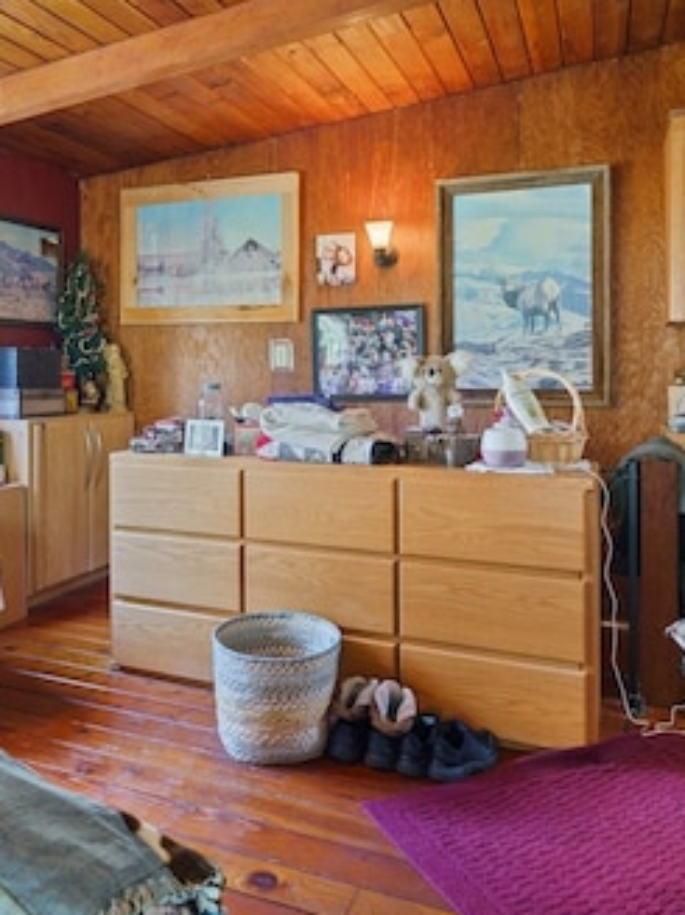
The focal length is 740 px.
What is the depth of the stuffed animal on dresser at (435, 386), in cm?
264.4
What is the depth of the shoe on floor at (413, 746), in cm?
222.4
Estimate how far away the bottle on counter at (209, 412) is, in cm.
390.8
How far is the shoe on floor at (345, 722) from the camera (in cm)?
235.0
